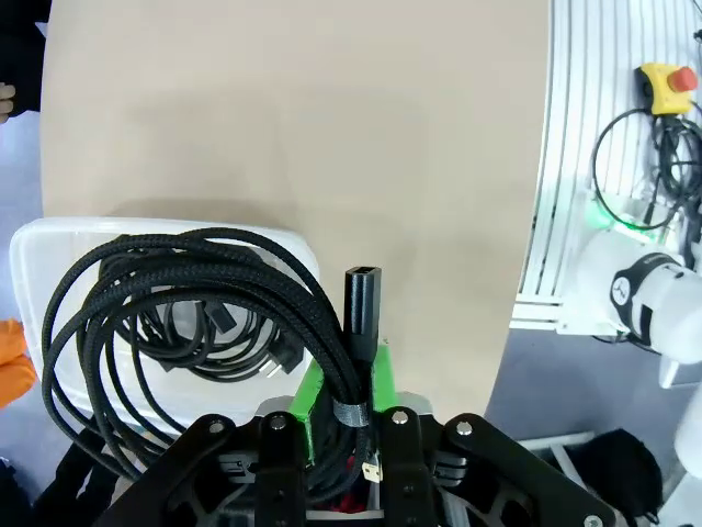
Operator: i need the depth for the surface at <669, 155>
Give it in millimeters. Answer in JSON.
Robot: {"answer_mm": 471}
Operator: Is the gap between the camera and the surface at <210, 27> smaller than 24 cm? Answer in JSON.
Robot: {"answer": false}
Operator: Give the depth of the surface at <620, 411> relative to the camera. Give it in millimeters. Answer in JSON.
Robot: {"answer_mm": 1429}
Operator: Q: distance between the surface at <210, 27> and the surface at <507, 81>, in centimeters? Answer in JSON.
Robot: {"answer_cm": 31.3}
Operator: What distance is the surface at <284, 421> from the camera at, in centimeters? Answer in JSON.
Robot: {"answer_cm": 10.8}
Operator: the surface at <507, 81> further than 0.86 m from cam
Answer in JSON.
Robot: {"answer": false}
